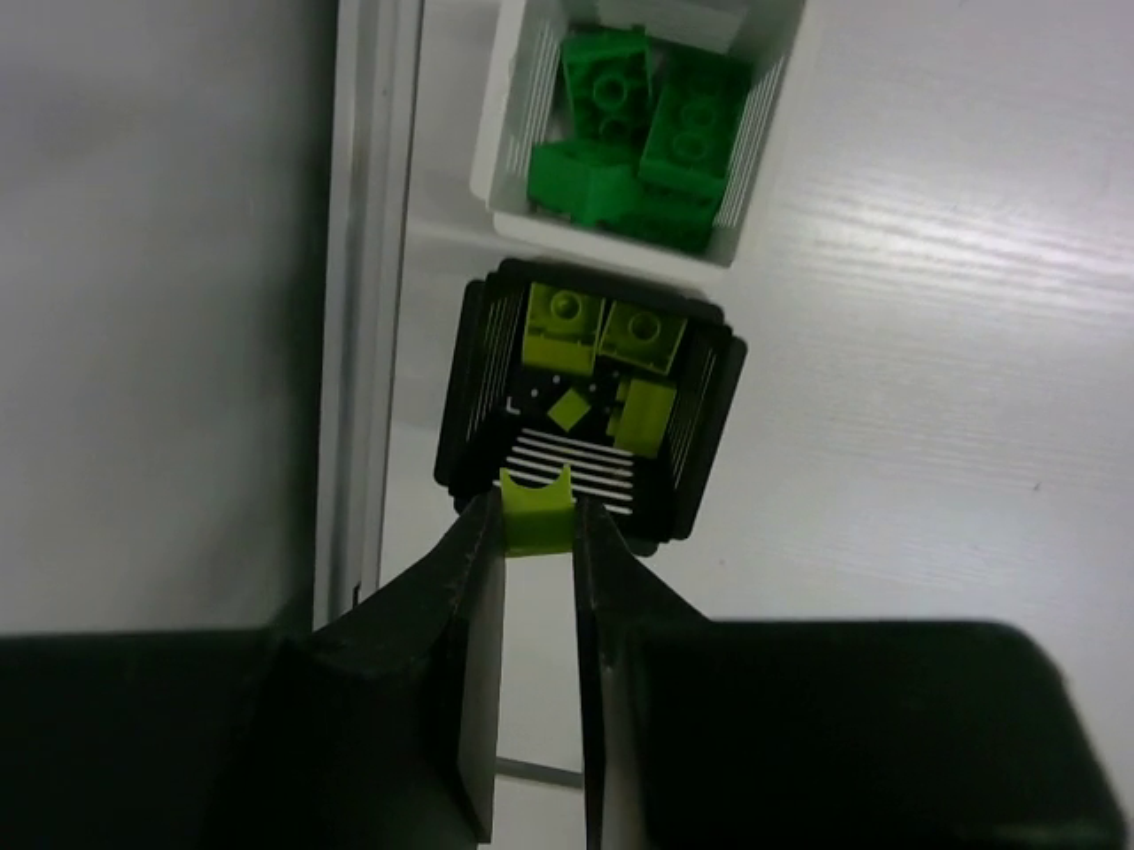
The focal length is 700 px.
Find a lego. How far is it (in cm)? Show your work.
Location: (564, 319)
Opposite edges: (527, 324), (597, 336)
Size in pixels = sqrt((597 - 527)^2 + (336 - 324)^2) = 71 px
Actual size ≈ 3.0 cm
Distance = focal length * actual size / size in pixels = 700 * 3.0 / 71 = 29.6 cm
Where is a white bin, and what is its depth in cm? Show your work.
Location: (773, 34)
Opposite edges: (486, 97), (784, 149)
Size in pixels = sqrt((784 - 486)^2 + (149 - 97)^2) = 303 px
Actual size ≈ 8.3 cm
Distance = focal length * actual size / size in pixels = 700 * 8.3 / 303 = 19.2 cm
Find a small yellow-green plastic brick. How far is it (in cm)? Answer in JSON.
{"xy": [537, 512], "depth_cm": 14.0}
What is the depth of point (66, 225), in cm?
22.7
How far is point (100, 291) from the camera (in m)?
0.248
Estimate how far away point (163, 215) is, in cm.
27.1
